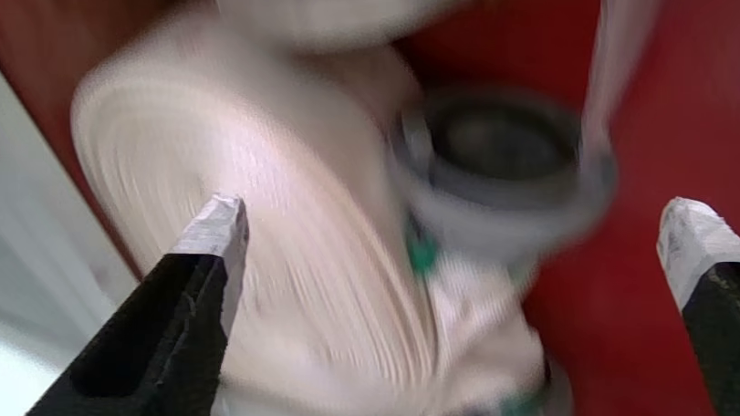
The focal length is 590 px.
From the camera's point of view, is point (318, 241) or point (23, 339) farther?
point (23, 339)

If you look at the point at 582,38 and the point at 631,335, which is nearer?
the point at 582,38

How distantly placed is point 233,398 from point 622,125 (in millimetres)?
331

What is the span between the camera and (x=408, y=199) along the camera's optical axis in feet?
0.949

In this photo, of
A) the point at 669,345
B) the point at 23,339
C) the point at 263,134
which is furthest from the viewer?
the point at 23,339

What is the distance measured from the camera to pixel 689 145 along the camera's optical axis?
0.293 metres

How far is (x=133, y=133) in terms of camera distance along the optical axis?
28.3 centimetres

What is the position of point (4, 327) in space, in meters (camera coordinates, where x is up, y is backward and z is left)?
(-0.133, -0.669, 0.406)

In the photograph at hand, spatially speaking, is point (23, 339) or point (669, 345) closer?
point (669, 345)

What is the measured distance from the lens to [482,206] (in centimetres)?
26.5

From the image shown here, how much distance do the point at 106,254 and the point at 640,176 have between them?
0.308 m

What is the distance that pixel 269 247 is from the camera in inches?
12.03

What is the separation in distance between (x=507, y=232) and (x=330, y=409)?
20.6 centimetres

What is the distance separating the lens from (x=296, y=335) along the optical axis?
360 millimetres

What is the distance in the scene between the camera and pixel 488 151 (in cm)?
29.3

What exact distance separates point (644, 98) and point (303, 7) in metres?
0.178

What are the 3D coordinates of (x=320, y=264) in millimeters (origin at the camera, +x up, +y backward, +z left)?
(-29, -299, 25)

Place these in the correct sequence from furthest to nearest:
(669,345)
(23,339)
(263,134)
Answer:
(23,339), (669,345), (263,134)

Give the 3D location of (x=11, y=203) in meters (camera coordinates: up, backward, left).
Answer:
(0.002, -0.307, 0.181)

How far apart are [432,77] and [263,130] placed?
0.402ft

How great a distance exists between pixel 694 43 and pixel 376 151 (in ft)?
0.513

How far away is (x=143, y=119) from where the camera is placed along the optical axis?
276 millimetres

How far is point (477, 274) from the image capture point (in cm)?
30.2
